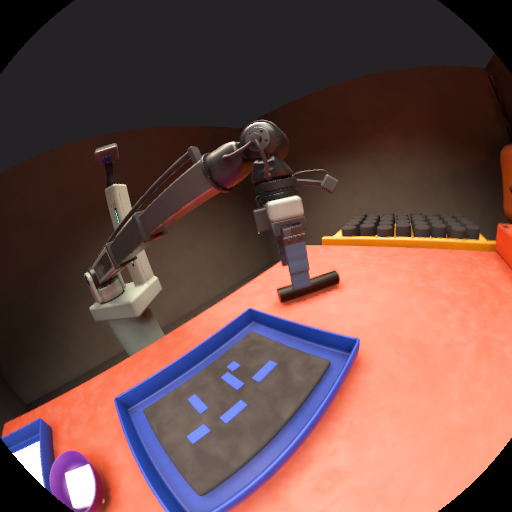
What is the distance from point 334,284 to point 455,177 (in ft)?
6.587

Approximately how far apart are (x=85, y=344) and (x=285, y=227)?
2320 millimetres

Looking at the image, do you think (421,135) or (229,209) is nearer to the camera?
(421,135)

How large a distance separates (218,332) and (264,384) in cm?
19.6

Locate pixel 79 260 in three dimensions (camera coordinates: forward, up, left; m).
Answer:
(1.283, -0.044, 1.732)

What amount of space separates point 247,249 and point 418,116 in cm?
290.0

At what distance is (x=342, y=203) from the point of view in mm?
2100

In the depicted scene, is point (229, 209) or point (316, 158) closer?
point (316, 158)

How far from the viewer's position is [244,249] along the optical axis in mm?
2837

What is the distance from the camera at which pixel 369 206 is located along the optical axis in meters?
1.876

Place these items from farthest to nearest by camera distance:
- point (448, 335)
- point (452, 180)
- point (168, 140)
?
point (168, 140)
point (452, 180)
point (448, 335)

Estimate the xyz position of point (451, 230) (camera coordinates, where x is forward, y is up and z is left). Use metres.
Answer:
(0.576, 0.128, -0.979)

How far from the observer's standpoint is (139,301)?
2.318 ft

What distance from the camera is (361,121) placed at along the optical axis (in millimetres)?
1497

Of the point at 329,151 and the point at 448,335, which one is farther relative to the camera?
the point at 329,151

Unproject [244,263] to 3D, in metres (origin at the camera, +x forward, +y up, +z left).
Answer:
(2.850, -0.113, 0.174)

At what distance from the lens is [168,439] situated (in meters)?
0.200

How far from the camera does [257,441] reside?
0.647 ft

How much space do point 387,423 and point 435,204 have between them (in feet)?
7.171

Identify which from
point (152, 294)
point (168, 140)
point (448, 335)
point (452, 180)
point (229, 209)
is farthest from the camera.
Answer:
point (229, 209)

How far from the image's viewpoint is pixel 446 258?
515mm

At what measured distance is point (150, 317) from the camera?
0.865 m

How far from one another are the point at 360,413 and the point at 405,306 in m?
0.341
